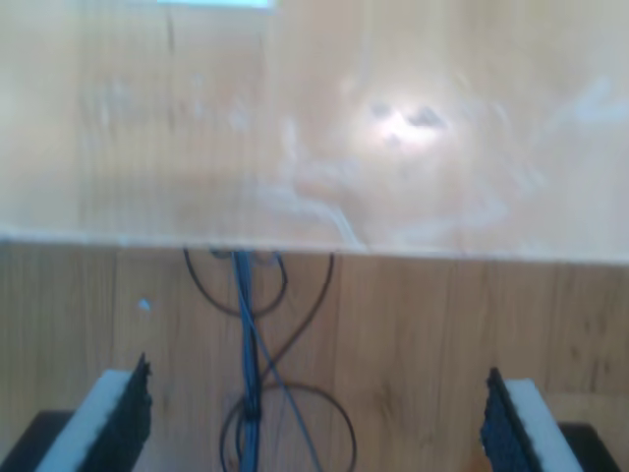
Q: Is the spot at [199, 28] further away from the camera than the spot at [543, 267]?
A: No
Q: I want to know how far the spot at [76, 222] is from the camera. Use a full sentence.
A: In this image, the depth of the spot at [76, 222] is roughly 28.8 centimeters.
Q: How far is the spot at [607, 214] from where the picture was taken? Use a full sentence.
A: The camera sees the spot at [607, 214] at a depth of 31.0 centimeters.
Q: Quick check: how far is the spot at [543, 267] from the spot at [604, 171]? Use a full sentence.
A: The real-world distance between the spot at [543, 267] and the spot at [604, 171] is approximately 51.2 centimeters.
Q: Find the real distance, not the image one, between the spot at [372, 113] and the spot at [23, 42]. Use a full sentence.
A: The real-world distance between the spot at [372, 113] and the spot at [23, 42] is approximately 16.5 centimeters.
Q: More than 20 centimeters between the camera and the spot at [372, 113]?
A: Yes
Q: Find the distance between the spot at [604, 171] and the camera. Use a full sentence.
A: Measured from the camera, the spot at [604, 171] is 30.7 centimeters away.
